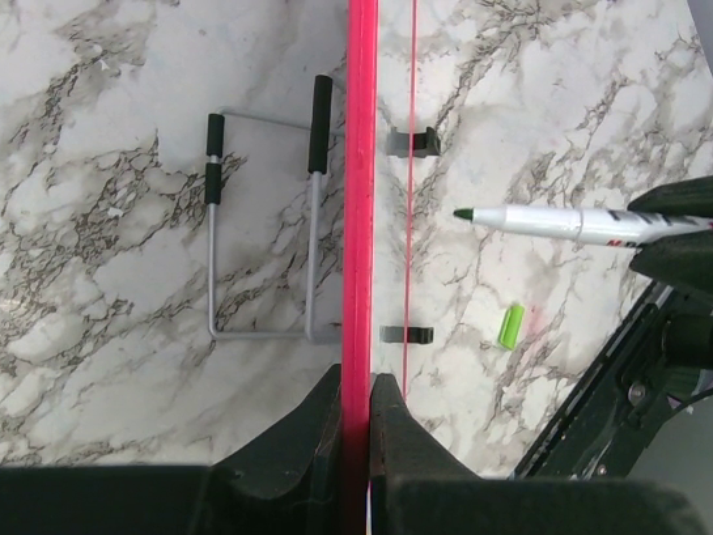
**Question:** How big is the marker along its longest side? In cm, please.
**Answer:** 6 cm

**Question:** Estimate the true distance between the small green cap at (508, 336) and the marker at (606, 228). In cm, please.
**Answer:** 35 cm

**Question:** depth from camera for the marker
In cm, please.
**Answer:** 14 cm

